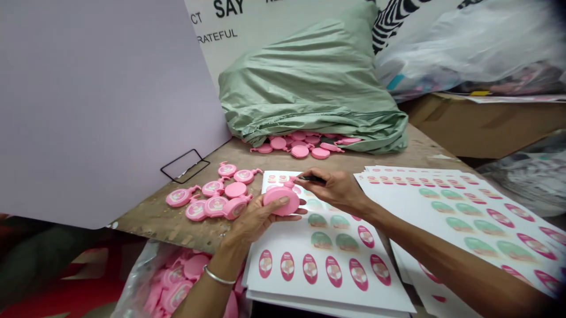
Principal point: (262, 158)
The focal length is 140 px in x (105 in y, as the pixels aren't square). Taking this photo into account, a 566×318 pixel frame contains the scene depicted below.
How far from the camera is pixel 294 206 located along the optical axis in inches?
9.86

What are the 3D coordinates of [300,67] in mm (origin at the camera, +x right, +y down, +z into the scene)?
(156, -501, 572)

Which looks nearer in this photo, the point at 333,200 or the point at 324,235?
the point at 333,200

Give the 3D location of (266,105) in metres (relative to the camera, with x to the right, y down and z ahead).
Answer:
(0.014, -0.287, 0.569)

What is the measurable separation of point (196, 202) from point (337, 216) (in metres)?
0.368

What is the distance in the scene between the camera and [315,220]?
0.318 metres

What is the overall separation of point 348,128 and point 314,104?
0.189 metres

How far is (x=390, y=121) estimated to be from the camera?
0.553m

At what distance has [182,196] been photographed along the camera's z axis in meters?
0.410

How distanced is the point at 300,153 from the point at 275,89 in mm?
392

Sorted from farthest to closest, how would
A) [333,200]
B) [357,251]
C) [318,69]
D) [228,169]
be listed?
[318,69] → [228,169] → [357,251] → [333,200]

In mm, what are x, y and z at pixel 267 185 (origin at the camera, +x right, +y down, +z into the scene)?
(12, 109, 418)

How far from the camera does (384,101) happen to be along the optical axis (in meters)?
0.587

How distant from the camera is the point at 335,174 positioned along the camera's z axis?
21.2cm

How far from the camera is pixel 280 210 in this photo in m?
0.249

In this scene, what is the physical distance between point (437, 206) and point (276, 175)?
40.8 centimetres

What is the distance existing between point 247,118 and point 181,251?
0.677m

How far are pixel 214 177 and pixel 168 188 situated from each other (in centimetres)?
16.3

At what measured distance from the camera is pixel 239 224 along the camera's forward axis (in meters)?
0.225

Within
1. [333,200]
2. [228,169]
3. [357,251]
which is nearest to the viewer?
[333,200]

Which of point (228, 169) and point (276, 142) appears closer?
point (228, 169)

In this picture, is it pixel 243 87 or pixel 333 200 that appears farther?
pixel 243 87

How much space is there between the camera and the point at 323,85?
57.7cm
